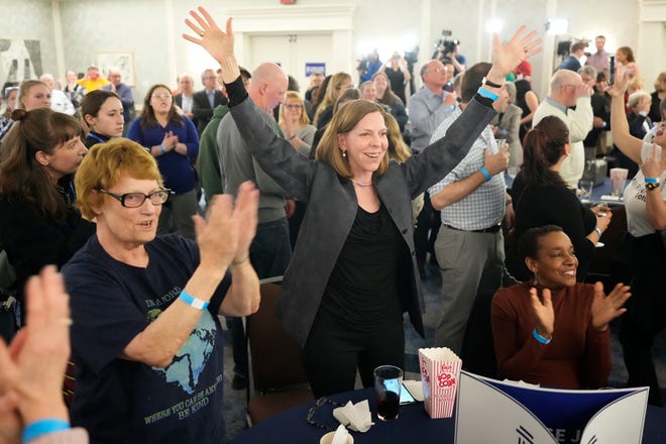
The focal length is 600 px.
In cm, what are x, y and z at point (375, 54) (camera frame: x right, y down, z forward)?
(66, -257, 920)

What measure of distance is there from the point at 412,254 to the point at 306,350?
51 centimetres

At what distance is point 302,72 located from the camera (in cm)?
1214

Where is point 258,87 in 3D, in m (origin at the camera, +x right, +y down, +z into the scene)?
(-0.43, -0.78, 3.46)

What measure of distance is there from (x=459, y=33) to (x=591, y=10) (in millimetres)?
2290

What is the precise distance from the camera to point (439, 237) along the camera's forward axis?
3111 millimetres

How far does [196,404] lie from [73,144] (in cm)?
158

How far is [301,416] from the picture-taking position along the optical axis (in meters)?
1.71

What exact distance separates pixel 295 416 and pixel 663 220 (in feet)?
6.50

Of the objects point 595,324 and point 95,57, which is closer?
point 595,324

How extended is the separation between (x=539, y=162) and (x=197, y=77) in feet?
36.0

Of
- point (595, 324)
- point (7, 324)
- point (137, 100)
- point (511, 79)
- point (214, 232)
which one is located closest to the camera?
point (214, 232)

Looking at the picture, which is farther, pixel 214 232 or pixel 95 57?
pixel 95 57

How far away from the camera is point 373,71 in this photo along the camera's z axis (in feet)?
30.0

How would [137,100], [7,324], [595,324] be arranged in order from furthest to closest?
[137,100] → [7,324] → [595,324]

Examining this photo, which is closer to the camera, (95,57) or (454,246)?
(454,246)

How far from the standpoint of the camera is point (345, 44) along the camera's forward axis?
1162cm

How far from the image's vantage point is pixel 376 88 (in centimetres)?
616

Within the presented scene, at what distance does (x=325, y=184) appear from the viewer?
2.12 m

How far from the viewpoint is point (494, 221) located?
3.00 m

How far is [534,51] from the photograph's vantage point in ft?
8.71

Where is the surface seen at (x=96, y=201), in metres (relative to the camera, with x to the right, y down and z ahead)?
(-0.61, -0.05, 1.53)

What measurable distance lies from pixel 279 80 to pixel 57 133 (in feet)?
4.24
